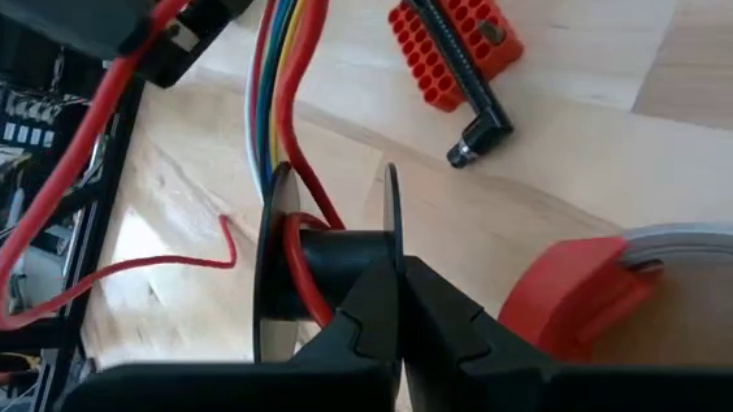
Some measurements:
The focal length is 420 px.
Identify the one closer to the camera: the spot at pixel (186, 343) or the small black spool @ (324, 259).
small black spool @ (324, 259)

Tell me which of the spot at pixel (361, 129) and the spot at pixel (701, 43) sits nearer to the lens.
spot at pixel (701, 43)

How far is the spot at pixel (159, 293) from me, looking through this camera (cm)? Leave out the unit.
42.2

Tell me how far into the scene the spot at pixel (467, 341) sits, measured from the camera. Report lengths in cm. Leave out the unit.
6.4

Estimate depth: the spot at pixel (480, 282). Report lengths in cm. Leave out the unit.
18.1

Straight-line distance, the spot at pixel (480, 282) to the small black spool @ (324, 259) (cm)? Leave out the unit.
9.2

